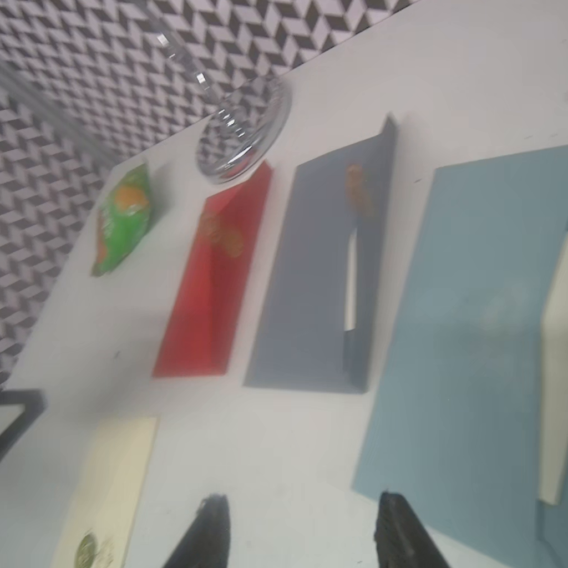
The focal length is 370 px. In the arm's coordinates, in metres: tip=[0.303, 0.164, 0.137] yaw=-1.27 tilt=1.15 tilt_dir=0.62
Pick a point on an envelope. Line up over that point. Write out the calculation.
Envelope: at (479, 441)
Where the gripper would land: (434, 535)
Error right in the picture ~ 0.030 m
Error up in the picture ~ 0.037 m
Picture right, in the arm's axes = (cos(yaw), sin(yaw)) = (cos(-1.27), sin(-1.27)) = (0.296, -0.955)
Picture up, in the arm's axes = (-sin(yaw), cos(yaw)) = (0.955, 0.296)
Move = error right * picture right + error up * picture up = 0.030 * (0.296, -0.955) + 0.037 * (0.955, 0.296) = (0.044, -0.018) m
Goal = tip + move = (0.303, 0.164) + (0.044, -0.018) = (0.347, 0.146) m
Length of the move = sqrt(0.044**2 + (-0.018)**2) = 0.048 m
Lined up to begin with (within 0.02 m)? 0.048 >= 0.02, so no
